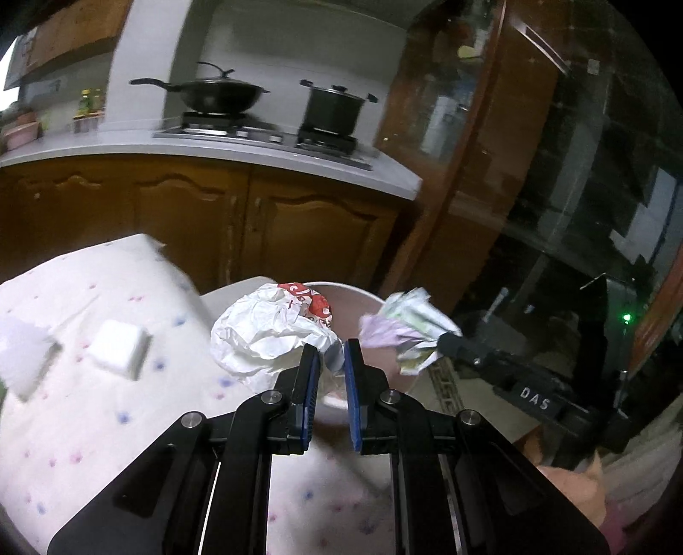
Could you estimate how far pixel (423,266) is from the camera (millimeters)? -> approximately 753 mm
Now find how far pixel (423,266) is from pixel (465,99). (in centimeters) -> approximately 55.9 cm
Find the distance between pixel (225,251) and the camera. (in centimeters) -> approximately 78.5 cm
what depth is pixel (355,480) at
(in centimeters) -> approximately 18.6 cm
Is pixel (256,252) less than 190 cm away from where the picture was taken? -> yes
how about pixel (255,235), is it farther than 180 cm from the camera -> no
